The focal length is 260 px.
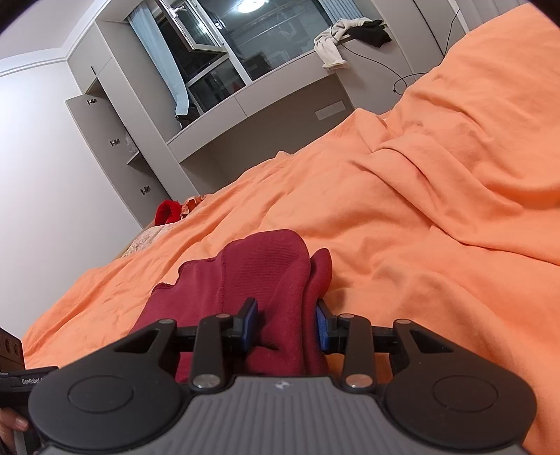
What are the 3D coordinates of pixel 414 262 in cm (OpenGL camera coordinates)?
(9.1, -1.2, -16.3)

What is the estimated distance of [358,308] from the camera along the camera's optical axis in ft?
0.51

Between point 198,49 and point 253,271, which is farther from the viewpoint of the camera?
point 198,49

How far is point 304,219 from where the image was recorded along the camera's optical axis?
0.29 m

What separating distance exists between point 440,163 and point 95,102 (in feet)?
9.04

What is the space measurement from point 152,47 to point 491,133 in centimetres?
268.0

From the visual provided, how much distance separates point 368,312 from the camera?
14.7 cm

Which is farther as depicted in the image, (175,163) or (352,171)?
(175,163)

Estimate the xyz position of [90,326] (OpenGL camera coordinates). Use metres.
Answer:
(-0.426, -0.180, -0.437)

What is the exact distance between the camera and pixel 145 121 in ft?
5.59

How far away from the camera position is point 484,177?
0.17 m

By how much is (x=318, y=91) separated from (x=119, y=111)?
5.566 feet

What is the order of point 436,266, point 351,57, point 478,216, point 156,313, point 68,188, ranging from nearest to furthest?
1. point 436,266
2. point 478,216
3. point 156,313
4. point 351,57
5. point 68,188

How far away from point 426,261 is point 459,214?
65mm

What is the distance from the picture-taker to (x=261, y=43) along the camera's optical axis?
6.338ft

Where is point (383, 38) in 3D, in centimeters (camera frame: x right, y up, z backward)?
(60.6, 124.4, -111.2)

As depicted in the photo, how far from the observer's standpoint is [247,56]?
201.1cm

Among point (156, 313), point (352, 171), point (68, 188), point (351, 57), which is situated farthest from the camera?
point (68, 188)

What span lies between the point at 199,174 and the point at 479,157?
213.9 centimetres

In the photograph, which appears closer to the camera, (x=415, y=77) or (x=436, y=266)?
(x=436, y=266)

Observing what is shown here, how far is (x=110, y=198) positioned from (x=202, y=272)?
2126 millimetres

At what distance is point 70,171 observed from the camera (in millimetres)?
1471

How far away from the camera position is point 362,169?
11.15 inches
